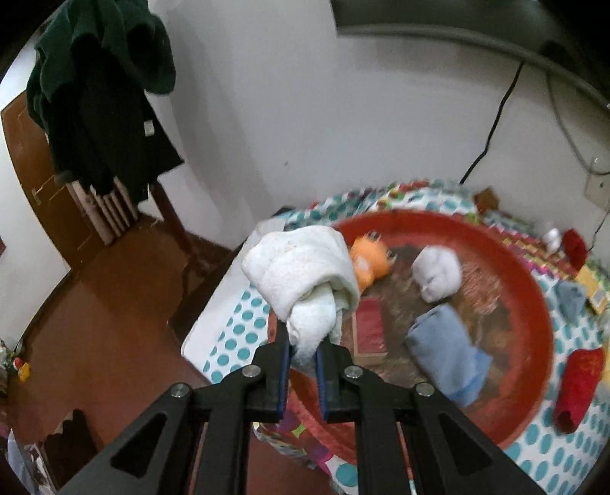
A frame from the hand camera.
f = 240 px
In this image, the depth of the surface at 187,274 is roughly 39 inches.
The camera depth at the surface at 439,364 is 6 inches.
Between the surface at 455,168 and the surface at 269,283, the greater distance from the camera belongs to the surface at 455,168.
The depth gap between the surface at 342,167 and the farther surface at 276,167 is 5 inches.
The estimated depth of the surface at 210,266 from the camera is 40 inches.
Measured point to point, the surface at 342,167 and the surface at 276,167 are 8 inches apart.
